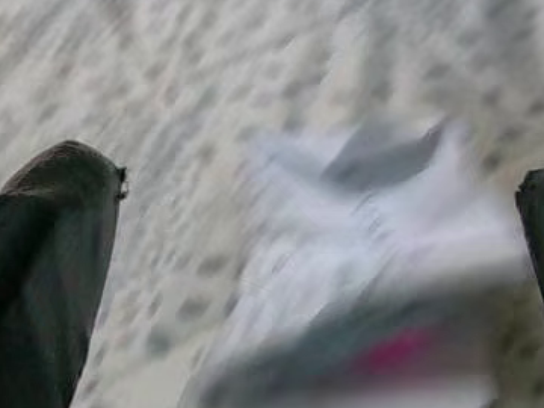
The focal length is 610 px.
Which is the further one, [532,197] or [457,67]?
[457,67]

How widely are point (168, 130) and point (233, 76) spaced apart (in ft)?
0.121

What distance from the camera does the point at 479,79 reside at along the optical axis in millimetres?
225

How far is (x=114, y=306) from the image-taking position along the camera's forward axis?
184 millimetres

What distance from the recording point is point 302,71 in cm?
24.0

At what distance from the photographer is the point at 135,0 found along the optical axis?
29.1cm

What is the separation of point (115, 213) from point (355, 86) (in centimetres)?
14.6

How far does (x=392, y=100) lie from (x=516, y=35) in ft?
0.202

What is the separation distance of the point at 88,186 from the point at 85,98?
0.172 m

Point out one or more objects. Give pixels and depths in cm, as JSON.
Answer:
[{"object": "small crumpled white wrapper", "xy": [370, 293], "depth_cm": 15.8}]

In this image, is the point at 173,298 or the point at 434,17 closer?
the point at 173,298

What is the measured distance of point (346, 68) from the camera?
0.782 ft

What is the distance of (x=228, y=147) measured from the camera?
0.220m

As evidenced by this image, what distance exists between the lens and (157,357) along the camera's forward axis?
0.564 feet

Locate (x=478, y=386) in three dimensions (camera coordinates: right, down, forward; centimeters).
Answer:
(4.6, 4.0, 14.1)

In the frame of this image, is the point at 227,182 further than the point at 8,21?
No

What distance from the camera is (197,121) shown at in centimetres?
23.0

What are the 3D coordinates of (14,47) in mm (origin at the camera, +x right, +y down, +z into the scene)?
(-119, -72, 278)
